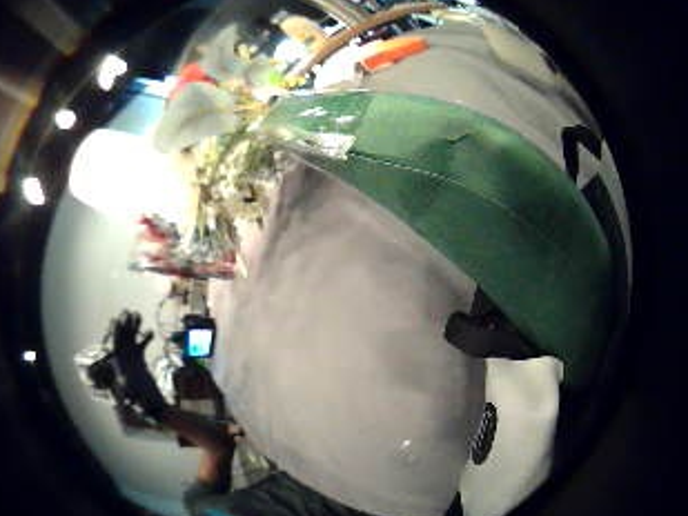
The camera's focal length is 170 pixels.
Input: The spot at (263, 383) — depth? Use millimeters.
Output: I'd say 171 millimeters.
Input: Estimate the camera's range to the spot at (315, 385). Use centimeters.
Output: Somewhere near 12.0 centimeters.
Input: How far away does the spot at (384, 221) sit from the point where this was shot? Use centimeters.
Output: It's about 12.2 centimeters away.
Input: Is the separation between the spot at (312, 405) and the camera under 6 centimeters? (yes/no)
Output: No
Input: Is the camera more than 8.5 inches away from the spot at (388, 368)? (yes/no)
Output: No
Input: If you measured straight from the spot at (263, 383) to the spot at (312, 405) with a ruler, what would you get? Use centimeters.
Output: Around 10.1 centimeters, point to point.
